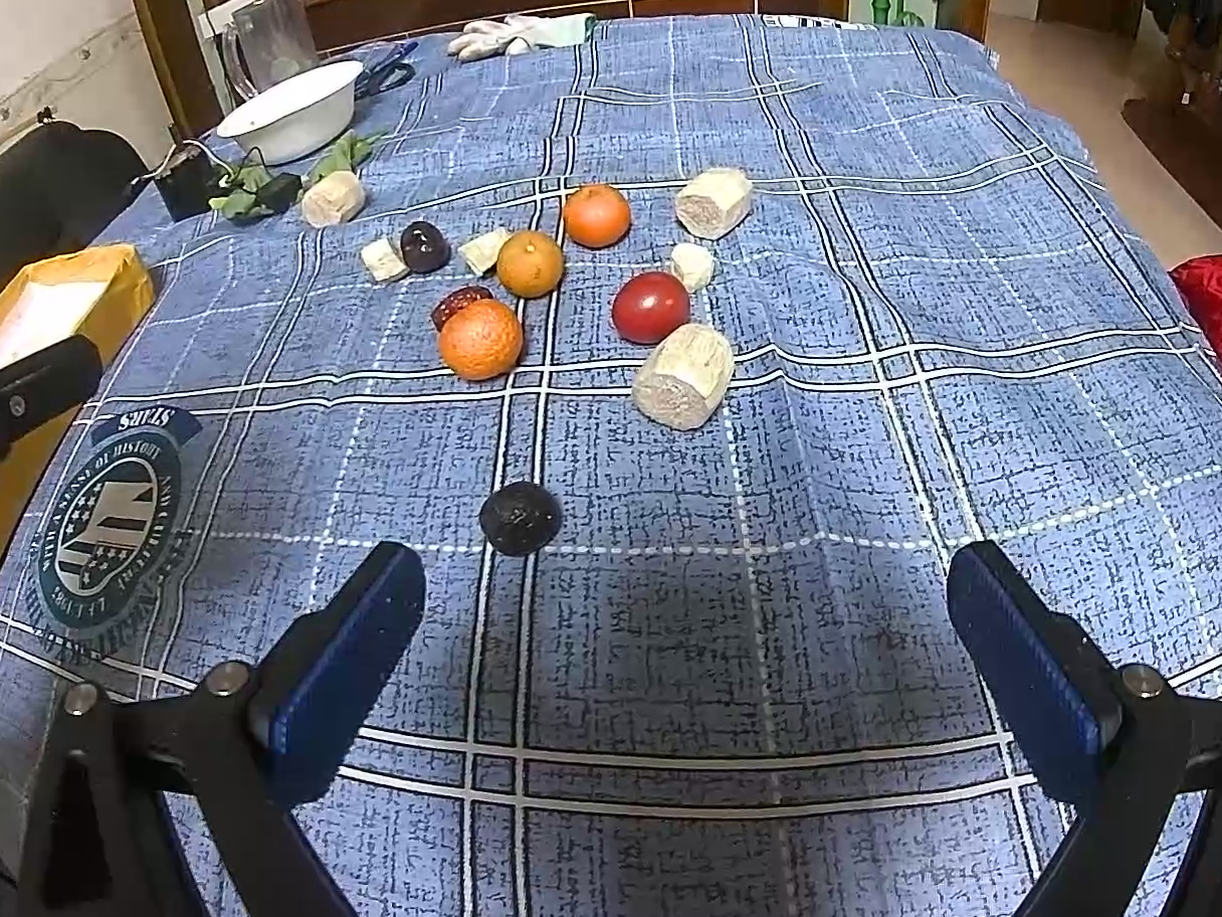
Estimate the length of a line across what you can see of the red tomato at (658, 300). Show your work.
Physical size ≈ 3.3 cm
Edge pixels: (617, 330), (681, 284)
Size in pixels = √((681 − 617)² + (330 − 284)²) = 79 px
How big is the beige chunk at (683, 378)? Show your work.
Physical size ≈ 3.9 cm
Edge pixels: (657, 421), (714, 330)
Size in pixels = √((714 − 657)² + (421 − 330)²) = 107 px
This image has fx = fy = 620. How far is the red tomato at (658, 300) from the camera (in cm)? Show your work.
Depth = focal length × physical size ÷ size in pixels = 620 × 3.3 ÷ 79 = 25.9 cm
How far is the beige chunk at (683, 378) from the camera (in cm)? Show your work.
Depth = focal length × physical size ÷ size in pixels = 620 × 3.9 ÷ 107 = 22.6 cm
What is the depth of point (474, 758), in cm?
14.7
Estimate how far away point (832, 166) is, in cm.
36.8
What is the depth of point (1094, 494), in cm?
18.4
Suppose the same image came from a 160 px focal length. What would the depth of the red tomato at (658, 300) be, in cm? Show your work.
Depth = focal length × physical size ÷ size in pixels = 160 × 3.3 ÷ 79 = 6.7 cm
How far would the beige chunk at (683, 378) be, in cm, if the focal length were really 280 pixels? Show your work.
Depth = focal length × physical size ÷ size in pixels = 280 × 3.9 ÷ 107 = 10.2 cm
